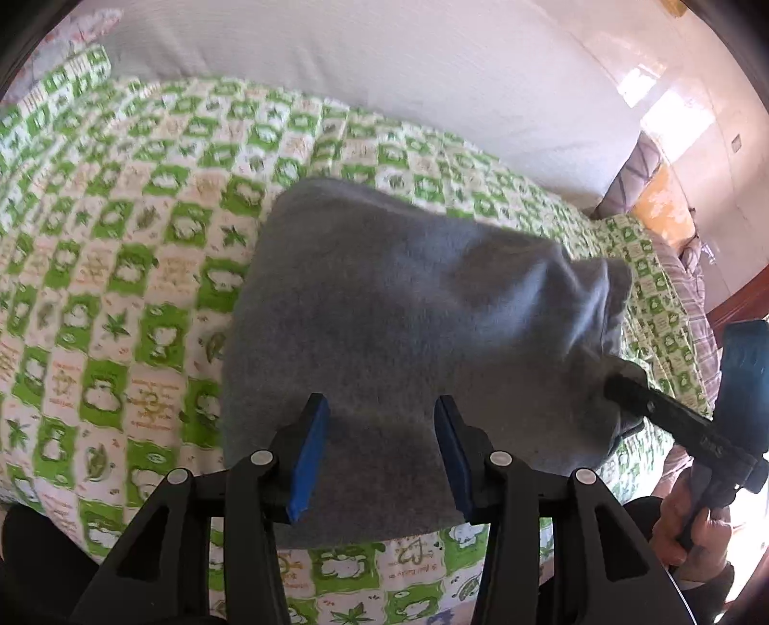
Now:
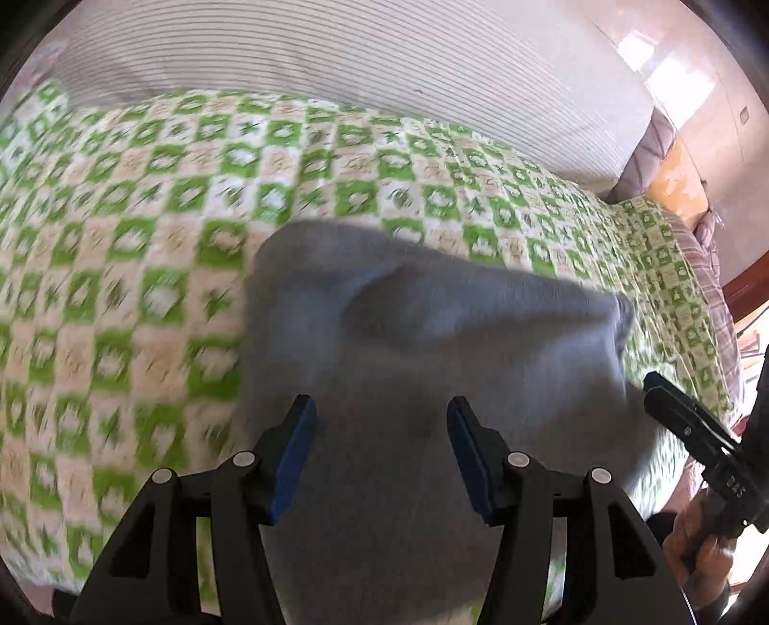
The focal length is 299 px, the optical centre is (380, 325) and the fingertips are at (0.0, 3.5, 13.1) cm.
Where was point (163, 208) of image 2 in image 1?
[196, 162]
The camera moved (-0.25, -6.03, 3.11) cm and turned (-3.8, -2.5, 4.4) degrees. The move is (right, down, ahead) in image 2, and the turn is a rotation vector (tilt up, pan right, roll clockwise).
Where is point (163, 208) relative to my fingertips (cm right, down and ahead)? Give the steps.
In image 1: (196, 162)
Lens distortion: too large to triangulate
Estimated depth ≈ 17.5 cm
Right of the camera ≈ -17.1 cm
Down from the camera ≈ -9.2 cm
Offset = (right, down, depth) − fingertips = (-17.1, -9.2, 17.5) − (0.0, 3.5, 13.1) = (-17.1, -12.7, 4.4) cm
Is that point where the fingertips would close? no
